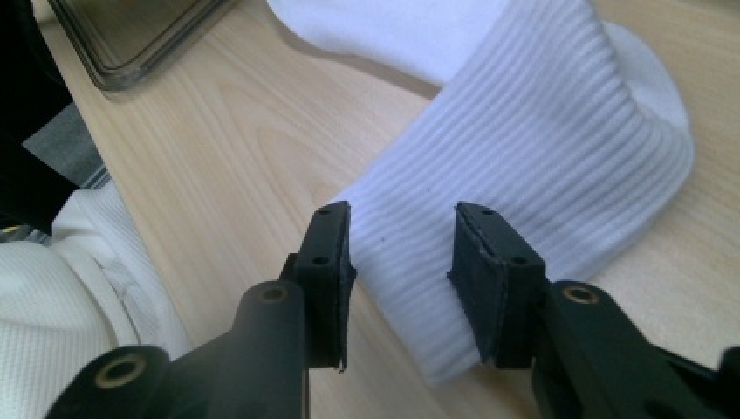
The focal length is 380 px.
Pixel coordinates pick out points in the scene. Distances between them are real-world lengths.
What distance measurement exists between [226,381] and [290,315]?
0.56 inches

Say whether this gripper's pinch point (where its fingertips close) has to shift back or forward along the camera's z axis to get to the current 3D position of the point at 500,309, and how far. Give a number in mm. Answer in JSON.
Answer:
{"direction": "back", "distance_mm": 44}

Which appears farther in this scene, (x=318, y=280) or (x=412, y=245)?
(x=412, y=245)

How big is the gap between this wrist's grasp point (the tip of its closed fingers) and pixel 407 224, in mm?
12

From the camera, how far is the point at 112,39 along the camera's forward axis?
9.20 inches

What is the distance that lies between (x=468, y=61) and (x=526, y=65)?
0.73 inches

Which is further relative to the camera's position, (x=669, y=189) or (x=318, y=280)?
(x=669, y=189)

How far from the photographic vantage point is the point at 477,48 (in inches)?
4.96

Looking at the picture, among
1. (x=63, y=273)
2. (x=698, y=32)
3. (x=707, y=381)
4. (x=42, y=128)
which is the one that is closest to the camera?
(x=707, y=381)

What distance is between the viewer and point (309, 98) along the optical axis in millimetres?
163

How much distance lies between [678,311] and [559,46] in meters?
0.078

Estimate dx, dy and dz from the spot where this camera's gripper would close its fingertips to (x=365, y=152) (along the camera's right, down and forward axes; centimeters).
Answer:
(-1.0, -2.7, 3.0)

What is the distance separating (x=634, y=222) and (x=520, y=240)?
51 millimetres

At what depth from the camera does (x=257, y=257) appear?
0.464 ft

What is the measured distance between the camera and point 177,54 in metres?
0.206

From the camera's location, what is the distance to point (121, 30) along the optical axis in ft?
0.771

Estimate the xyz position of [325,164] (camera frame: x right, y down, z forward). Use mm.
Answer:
(-17, -17, 147)

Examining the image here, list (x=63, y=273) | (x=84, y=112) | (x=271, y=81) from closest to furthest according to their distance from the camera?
1. (x=271, y=81)
2. (x=84, y=112)
3. (x=63, y=273)

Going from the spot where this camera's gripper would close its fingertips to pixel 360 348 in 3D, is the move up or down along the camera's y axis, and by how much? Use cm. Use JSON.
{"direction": "down", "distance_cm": 3.7}

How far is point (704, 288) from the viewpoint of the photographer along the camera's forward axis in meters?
0.094

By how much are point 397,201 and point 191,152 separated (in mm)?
116

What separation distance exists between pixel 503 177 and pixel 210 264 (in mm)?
113

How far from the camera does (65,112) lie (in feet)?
4.267

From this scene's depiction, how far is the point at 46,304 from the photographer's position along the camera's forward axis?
22.4 cm

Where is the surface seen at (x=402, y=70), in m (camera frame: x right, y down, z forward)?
(0.013, -0.055, 0.151)

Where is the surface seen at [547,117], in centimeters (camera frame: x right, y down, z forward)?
(5.4, -2.7, 11.4)
